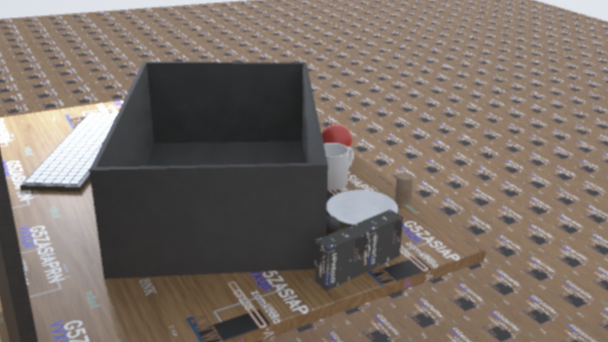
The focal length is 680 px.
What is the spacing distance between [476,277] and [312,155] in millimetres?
1137

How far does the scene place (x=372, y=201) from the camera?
4.983 ft

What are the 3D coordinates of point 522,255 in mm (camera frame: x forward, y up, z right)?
(2459, -314, 811)

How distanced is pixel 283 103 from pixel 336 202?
0.389 meters

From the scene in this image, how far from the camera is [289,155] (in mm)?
1746

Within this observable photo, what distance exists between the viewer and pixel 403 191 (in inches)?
59.40

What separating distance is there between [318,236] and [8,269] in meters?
0.541

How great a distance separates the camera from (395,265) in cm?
130.9

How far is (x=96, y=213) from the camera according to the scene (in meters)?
1.218

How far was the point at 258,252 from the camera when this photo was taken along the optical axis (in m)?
1.275

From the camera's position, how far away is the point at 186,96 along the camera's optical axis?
5.751 feet

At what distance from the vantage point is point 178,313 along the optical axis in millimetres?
1189

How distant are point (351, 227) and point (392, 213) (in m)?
0.097

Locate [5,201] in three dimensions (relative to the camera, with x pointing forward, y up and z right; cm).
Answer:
(85.9, -3.6, -35.5)

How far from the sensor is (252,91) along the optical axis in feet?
5.764

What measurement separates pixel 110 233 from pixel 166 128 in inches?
23.37

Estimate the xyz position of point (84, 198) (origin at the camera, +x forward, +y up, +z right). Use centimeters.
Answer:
(154.9, -5.9, -47.5)

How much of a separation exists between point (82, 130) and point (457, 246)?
1036 millimetres
